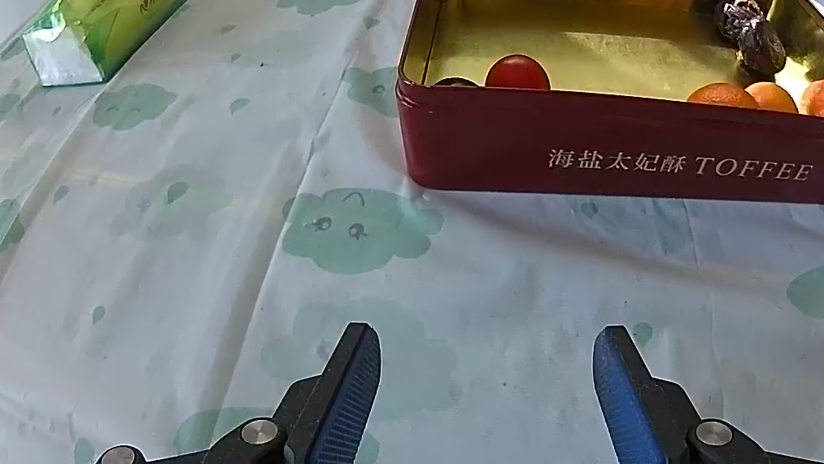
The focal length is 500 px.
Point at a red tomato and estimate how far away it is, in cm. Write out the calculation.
Location: (515, 70)
Edges: (489, 69), (545, 73)
Size in pixels = √((545 − 489)² + (73 − 69)²) = 56 px
Actual size ≈ 2.5 cm
Depth = focal length × actual size ÷ size in pixels = 500 × 2.5 ÷ 56 = 22.3 cm
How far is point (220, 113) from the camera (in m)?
0.244
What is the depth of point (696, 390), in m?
0.151
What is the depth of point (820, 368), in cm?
15.3
